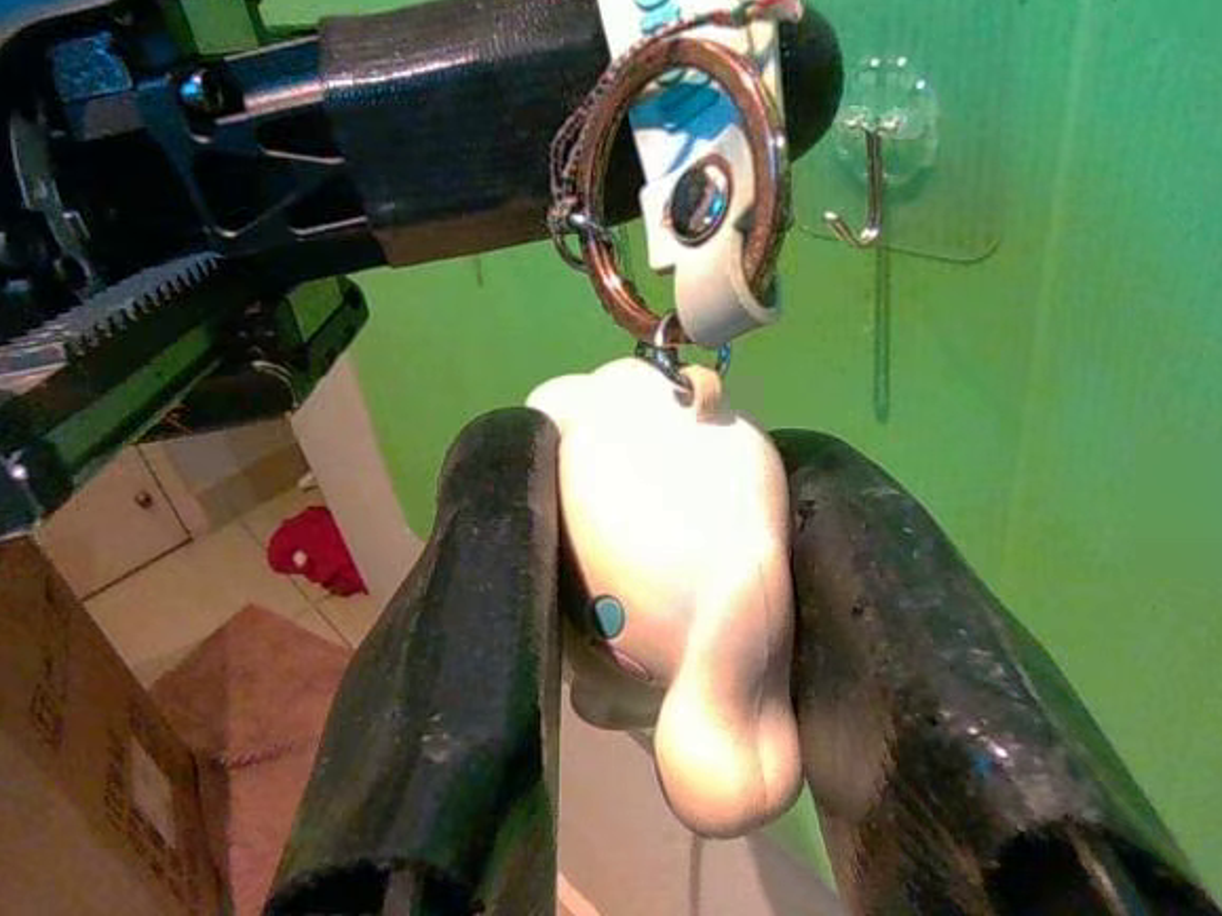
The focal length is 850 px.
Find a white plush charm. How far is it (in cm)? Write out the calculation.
Pixel: (672, 484)
Edges: (645, 361), (715, 833)
Span in the image = √((715 − 645)² + (833 − 361)²) = 477 px
Actual span ≈ 4.5 cm
Distance from the camera = focal length × actual span ÷ span in the image = 850 × 4.5 ÷ 477 = 8.0 cm
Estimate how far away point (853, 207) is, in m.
0.202
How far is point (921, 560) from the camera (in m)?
0.069
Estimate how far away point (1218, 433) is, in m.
0.160
